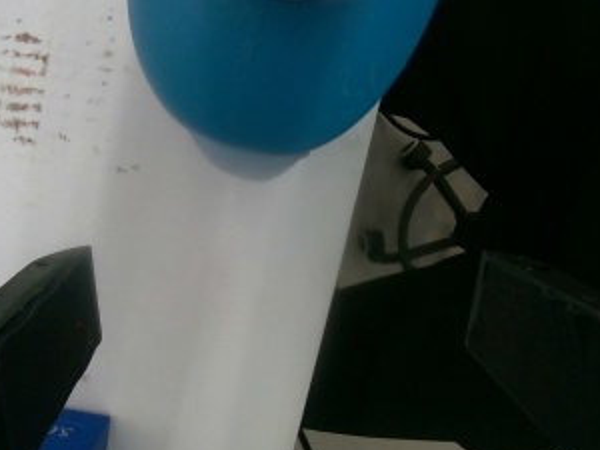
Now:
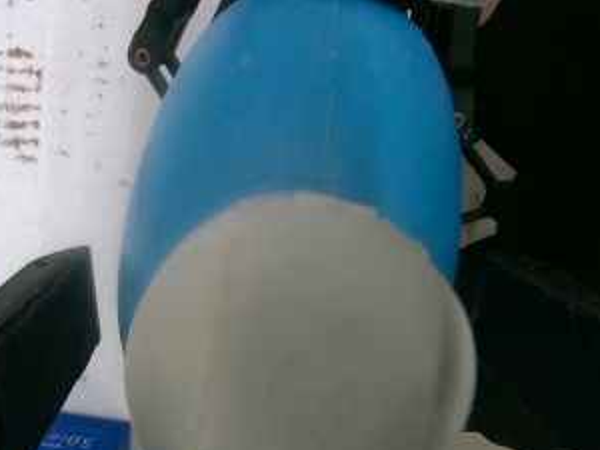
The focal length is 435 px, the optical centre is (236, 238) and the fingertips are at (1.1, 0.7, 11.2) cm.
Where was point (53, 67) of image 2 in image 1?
[59, 53]
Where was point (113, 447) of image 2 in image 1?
[91, 438]
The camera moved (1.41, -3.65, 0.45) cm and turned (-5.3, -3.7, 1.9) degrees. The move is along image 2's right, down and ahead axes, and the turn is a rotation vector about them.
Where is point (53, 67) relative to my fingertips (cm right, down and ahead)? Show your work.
Same point in image 1: (59, 53)
Lens distortion: small
With the camera's turn undone = (59, 53) rotated by (5.3, 3.7, -1.9) degrees = (77, 15)
Shift in y = 15 - 67 = -52 px
Pixels from centre = 15 - 238 = -223 px
Depth = (focal length · move down - pixels from centre · move ahead) / shift = (435 · (-3.65) - (-223) · 0.45) / (-52) = (-1587.75 - (-100.35)) / (-52) = -1487.4 / (-52) = 28.6 cm
Right of the camera ≈ -12.2 cm
Down from the camera ≈ -11.4 cm
From the fingertips = (right, down, depth) - fingertips = (-12.2, -11.4, 28.6) - (1.1, 0.7, 11.2) = (-13.3, -12.1, 17.4) cm
Between the fingers? no
